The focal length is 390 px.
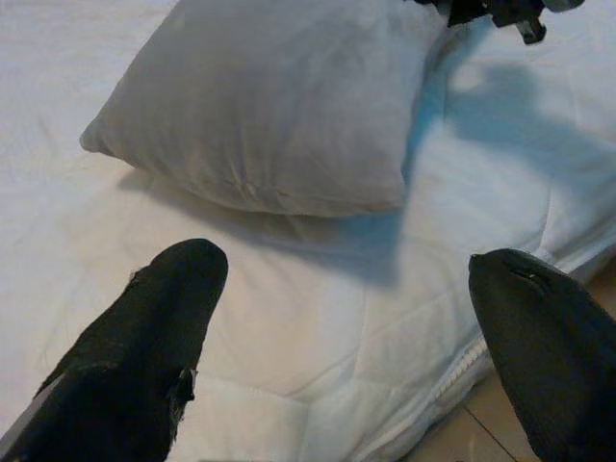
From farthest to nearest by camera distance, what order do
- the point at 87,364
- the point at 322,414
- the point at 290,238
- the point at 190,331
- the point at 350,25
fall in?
1. the point at 290,238
2. the point at 322,414
3. the point at 350,25
4. the point at 190,331
5. the point at 87,364

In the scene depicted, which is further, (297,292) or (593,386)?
(297,292)

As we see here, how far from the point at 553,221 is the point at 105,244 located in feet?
1.217

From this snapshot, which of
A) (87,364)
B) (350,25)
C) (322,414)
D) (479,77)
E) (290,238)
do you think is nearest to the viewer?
(87,364)

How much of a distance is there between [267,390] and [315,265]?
9.3 centimetres

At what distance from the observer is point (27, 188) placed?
0.383 metres

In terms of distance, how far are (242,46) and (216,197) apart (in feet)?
0.318

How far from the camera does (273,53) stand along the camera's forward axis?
0.217 m

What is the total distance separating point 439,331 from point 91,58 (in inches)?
20.71

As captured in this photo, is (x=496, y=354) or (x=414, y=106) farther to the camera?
(x=414, y=106)

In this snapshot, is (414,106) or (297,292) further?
(297,292)

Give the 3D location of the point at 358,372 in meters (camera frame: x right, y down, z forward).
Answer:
(0.033, 0.095, 0.271)

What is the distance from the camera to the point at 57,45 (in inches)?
21.13

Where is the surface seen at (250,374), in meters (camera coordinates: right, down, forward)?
(-0.040, 0.094, 0.264)

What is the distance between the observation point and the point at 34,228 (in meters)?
0.350

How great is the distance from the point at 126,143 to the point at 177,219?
0.076 meters

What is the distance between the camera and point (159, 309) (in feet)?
0.228

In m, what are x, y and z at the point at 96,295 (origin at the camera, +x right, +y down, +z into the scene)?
(-0.164, 0.048, 0.302)

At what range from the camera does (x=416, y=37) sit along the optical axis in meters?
0.247

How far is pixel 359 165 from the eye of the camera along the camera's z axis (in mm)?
207

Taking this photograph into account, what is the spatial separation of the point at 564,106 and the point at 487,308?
1.160 feet

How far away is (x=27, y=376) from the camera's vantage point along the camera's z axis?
0.898 feet

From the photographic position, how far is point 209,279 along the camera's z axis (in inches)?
3.67
